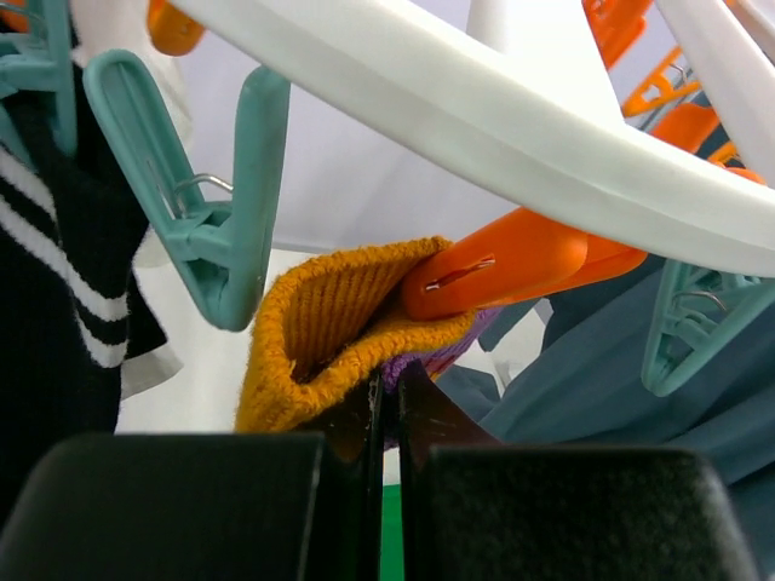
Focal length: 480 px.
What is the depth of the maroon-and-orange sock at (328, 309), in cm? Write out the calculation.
Actual size ~ 2.7 cm
Edge pixels: (304, 263), (366, 378)
Apparent size = sqrt((366 - 304)**2 + (378 - 263)**2) = 131 px
Depth = focal length * actual size / apparent size = 480 * 2.7 / 131 = 9.9 cm
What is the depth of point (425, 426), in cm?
8.3
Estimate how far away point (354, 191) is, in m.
0.744
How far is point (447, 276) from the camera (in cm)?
10.3
